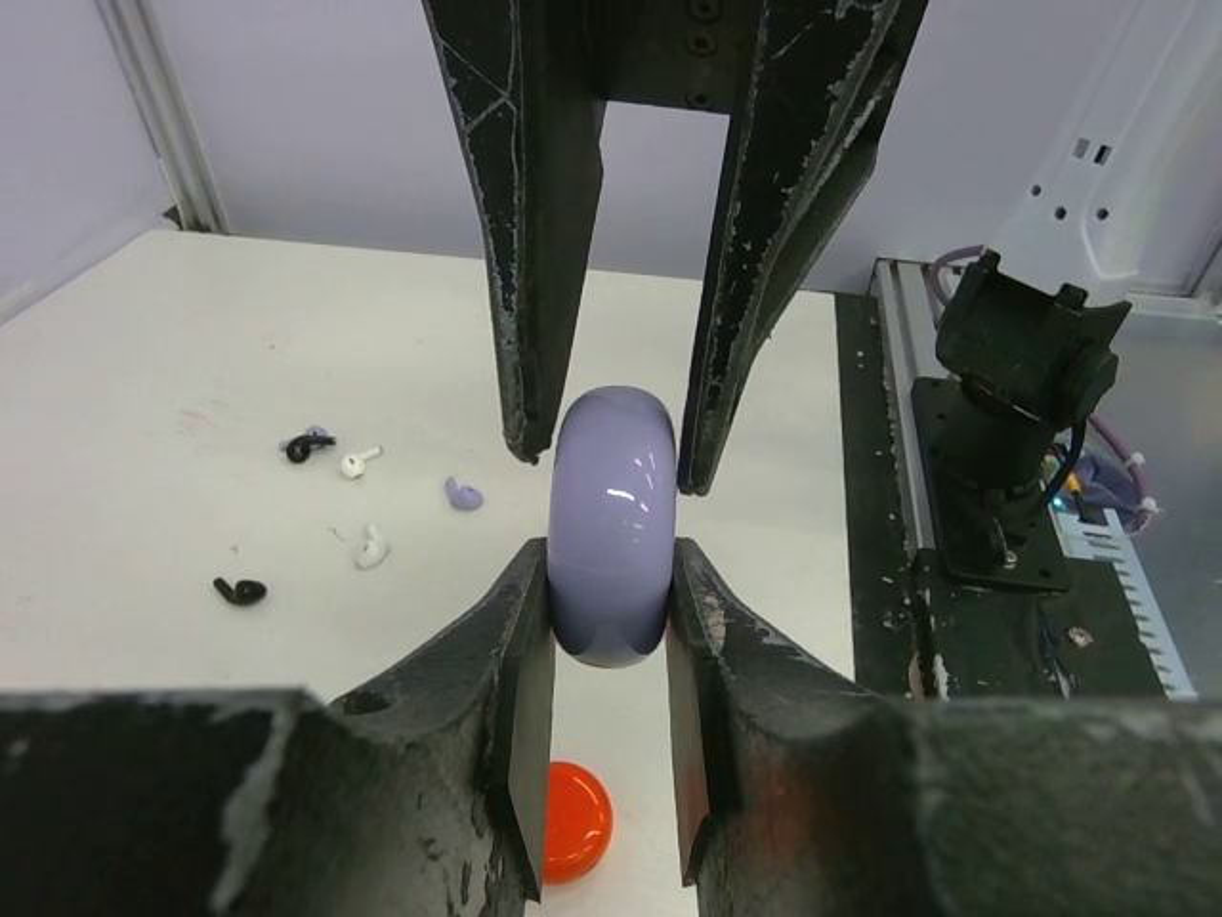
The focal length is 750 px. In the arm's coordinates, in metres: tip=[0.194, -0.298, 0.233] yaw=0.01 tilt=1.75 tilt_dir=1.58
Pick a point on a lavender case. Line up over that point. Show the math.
Lavender case: pixel (611, 478)
Where the gripper would land: (610, 553)
Error right in the image: about 0.002 m
Error up in the image: about -0.015 m (as if seen from straight overhead; perspective puts the point's pixel above the landing spot)
Image right, in the arm's axes = (cos(yaw), sin(yaw)) = (cos(0.01), sin(0.01)) = (1.000, 0.010)
Image up, in the arm's axes = (-sin(yaw), cos(yaw)) = (-0.010, 1.000)
Move = error right * image right + error up * image up = 0.002 * (1.000, 0.010) + (-0.015) * (-0.010, 1.000) = (0.002, -0.015) m
Goal = tip + move = (0.194, -0.298) + (0.002, -0.015) = (0.196, -0.313) m
Distance to move = sqrt(0.002^2 + (-0.015)^2) = 0.015 m
Lined up to begin with (within 0.02 m)? 0.015 < 0.02, so yes
